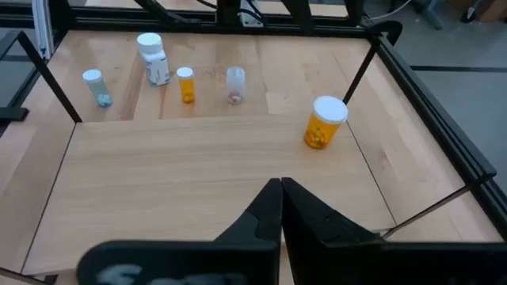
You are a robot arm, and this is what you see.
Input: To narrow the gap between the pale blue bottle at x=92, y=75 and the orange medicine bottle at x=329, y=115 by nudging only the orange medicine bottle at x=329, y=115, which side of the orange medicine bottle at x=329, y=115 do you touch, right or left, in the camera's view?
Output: right
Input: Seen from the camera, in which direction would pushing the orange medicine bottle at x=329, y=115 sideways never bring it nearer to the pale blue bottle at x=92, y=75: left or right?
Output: right
